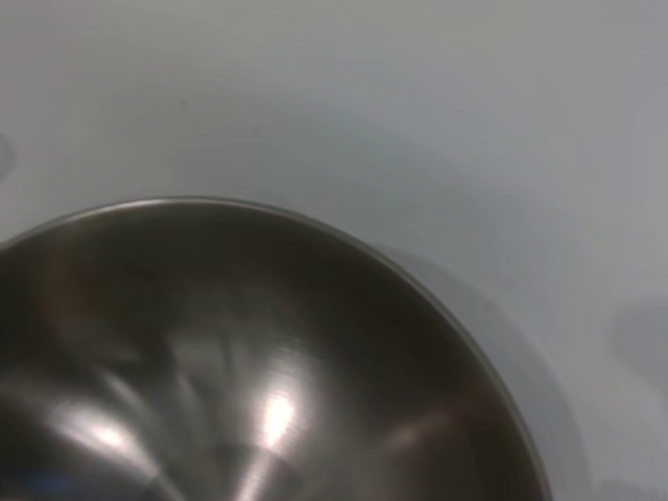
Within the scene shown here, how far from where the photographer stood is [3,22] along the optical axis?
0.354 m

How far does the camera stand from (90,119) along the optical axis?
1.059 ft

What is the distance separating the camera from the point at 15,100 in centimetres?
33.2
